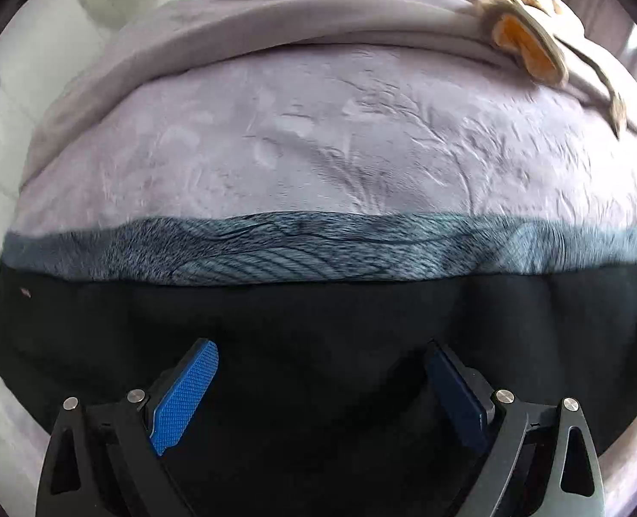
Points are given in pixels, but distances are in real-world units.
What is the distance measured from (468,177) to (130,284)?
0.219 metres

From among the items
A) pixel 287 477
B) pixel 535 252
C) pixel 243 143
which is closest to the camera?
pixel 287 477

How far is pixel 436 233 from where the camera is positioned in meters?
0.130

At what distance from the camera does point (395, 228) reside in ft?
0.433

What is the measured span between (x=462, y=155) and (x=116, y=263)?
0.235 meters

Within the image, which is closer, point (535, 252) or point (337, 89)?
point (535, 252)

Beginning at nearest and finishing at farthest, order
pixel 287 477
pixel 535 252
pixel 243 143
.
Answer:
pixel 287 477
pixel 535 252
pixel 243 143

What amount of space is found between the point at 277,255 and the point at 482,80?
0.816 ft

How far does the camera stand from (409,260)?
12.7cm

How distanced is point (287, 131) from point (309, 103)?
33 millimetres

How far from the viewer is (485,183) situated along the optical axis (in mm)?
137

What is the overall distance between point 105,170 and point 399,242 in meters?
0.245

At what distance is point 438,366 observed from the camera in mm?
96

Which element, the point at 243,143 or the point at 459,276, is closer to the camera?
the point at 459,276

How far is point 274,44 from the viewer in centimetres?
19.3

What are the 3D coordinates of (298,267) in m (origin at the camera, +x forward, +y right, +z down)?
(0.129, -0.010, 0.005)

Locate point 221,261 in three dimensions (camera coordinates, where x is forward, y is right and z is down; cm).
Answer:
(13.3, -5.1, 0.1)

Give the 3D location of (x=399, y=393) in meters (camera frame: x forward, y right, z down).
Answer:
(0.107, 0.038, 0.063)

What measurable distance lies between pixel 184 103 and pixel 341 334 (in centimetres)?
22.6

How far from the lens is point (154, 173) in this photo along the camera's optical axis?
158 millimetres

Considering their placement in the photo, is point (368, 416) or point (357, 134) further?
point (357, 134)

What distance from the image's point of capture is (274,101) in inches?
6.76

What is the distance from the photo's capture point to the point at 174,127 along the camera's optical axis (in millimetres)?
173
